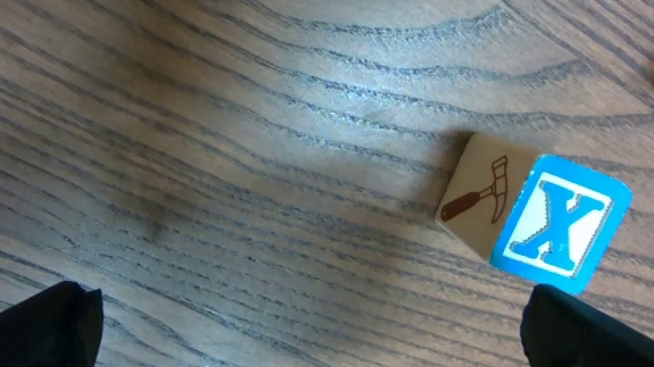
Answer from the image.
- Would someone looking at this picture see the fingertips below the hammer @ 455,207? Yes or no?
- Yes.
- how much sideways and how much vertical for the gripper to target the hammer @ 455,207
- 4.7cm to the right / 0.4cm up.
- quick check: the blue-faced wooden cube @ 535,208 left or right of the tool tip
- Right.
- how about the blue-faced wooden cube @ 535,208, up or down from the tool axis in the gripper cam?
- Up.
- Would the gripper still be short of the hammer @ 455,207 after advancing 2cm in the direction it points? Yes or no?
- Yes.
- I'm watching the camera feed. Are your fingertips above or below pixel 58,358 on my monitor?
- Above.
